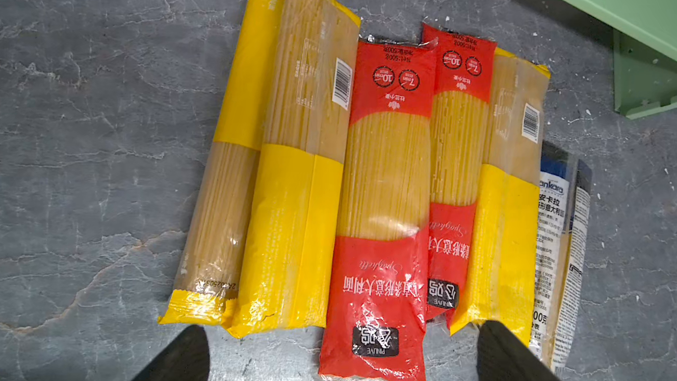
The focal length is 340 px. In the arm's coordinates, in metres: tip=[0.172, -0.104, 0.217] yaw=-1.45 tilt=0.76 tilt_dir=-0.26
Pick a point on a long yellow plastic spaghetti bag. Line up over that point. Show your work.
Long yellow plastic spaghetti bag: pixel (282, 299)
Spot straight below the gripper: (268, 284)
Error right in the picture ≈ 0.011 m
Error up in the picture ≈ -0.010 m
Picture right, in the arm's axes = (cos(yaw), sin(yaw)) = (cos(-1.45), sin(-1.45)) = (0.121, -0.993)
Picture up, in the arm's axes = (-sin(yaw), cos(yaw)) = (0.993, 0.121)
Move = error right × picture right + error up × picture up = 0.011 × (0.121, -0.993) + (-0.010) × (0.993, 0.121) = (-0.009, -0.012) m
New position = tip + move = (0.172, -0.104) + (-0.009, -0.012) = (0.163, -0.116) m
Length of the move = √((-0.009)² + (-0.012)²) = 0.015 m
Lined up to begin with (within 0.02 m)? 0.015 < 0.02, so yes
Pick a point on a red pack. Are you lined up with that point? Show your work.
Red pack: pixel (377, 292)
Spot straight below the gripper: (268, 284)
Error right in the picture ≈ 0.088 m
Error up in the picture ≈ -0.011 m
Picture right, in the arm's axes = (cos(yaw), sin(yaw)) = (cos(-1.45), sin(-1.45)) = (0.121, -0.993)
Picture up, in the arm's axes = (-sin(yaw), cos(yaw)) = (0.993, 0.121)
Move = error right × picture right + error up × picture up = 0.088 × (0.121, -0.993) + (-0.011) × (0.993, 0.121) = (0.000, -0.089) m
New position = tip + move = (0.172, -0.104) + (0.000, -0.089) = (0.172, -0.193) m
Length of the move = √(0.000² + (-0.089)²) = 0.089 m
Lined up (within 0.02 m)? 0.089 ≥ 0.02, so no
